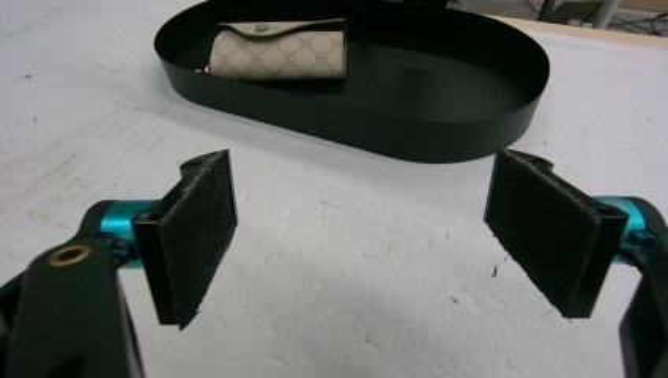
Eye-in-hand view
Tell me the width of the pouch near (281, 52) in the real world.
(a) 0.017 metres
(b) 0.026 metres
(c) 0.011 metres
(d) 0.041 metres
d
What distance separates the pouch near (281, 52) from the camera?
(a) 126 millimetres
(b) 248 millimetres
b
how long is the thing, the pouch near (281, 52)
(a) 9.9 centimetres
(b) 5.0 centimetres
a
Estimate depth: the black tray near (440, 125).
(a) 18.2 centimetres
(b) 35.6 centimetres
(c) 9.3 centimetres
a
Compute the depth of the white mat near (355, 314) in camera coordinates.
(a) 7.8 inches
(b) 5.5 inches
b
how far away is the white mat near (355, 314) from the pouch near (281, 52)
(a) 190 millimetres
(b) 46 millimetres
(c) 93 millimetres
a
